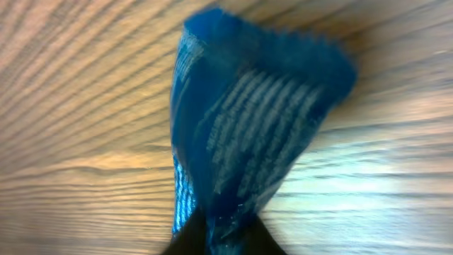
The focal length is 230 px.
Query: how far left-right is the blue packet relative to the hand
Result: Right: 0.5 inches
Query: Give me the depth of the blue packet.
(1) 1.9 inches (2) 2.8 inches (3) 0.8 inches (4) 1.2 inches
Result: 2
